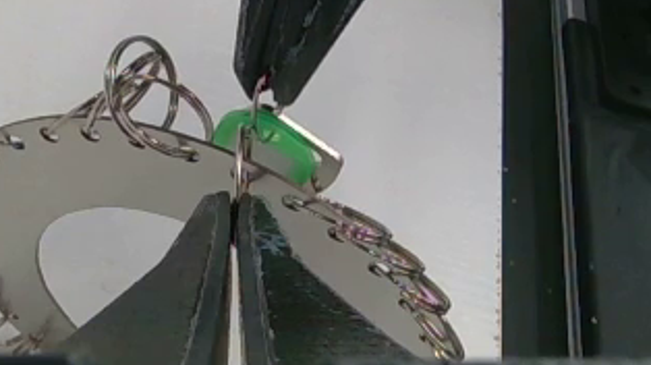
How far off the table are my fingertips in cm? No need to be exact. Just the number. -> 14
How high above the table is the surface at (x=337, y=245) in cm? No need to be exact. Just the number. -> 12
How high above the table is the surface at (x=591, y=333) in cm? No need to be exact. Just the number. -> 0
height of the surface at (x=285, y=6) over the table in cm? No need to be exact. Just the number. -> 17
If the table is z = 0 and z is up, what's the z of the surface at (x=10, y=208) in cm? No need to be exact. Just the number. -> 9
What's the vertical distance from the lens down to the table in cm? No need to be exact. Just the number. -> 26
